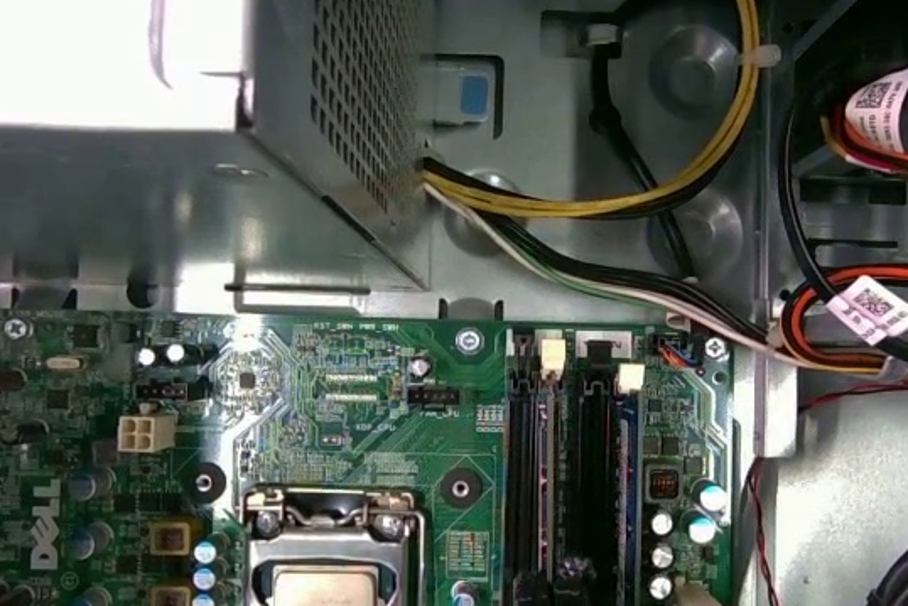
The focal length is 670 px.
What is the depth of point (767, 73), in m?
0.208
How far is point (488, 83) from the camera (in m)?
0.212
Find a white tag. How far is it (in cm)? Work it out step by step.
Position in the image: (873, 313)
Edges: (849, 288), (899, 333)
Size in pixels = √((899 - 849)² + (333 - 288)²) = 67 px
Actual size ≈ 1.3 cm
Depth = focal length · actual size / size in pixels = 670 · 1.3 / 67 = 13.0 cm
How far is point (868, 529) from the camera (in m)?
0.217
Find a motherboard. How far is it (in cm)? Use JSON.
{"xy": [228, 507], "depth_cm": 19.6}
